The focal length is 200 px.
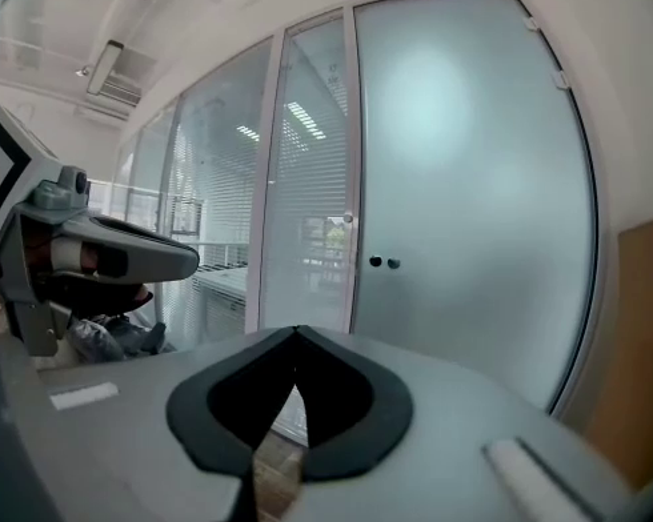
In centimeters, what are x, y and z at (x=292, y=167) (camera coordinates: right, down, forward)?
(-13.1, -37.1, 73.0)

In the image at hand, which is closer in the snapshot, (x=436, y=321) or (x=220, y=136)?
(x=436, y=321)

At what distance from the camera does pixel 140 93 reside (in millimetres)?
1490

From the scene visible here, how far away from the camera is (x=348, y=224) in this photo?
672 millimetres

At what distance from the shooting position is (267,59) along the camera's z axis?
2.338ft

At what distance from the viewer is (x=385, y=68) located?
0.55 m

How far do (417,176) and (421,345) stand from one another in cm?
54.3

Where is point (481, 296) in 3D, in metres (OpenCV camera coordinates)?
(0.467, 0.119, 0.543)

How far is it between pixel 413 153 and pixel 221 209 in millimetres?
887

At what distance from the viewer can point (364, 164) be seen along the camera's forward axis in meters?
0.64

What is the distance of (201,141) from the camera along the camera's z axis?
0.94m

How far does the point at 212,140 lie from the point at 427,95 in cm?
108.8

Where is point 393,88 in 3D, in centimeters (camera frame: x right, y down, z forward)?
(26.6, -61.2, 56.0)

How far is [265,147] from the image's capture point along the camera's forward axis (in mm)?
757

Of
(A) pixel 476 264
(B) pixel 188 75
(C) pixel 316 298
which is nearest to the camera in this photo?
(A) pixel 476 264

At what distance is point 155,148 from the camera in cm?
122.0

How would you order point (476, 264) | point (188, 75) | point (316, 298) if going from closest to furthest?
1. point (476, 264)
2. point (316, 298)
3. point (188, 75)

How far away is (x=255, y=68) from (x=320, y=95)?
530mm

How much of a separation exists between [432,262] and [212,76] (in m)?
1.69

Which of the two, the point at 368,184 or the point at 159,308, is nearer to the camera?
the point at 368,184

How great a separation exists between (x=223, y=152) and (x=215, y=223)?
0.38 meters

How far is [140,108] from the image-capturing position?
4.786 feet
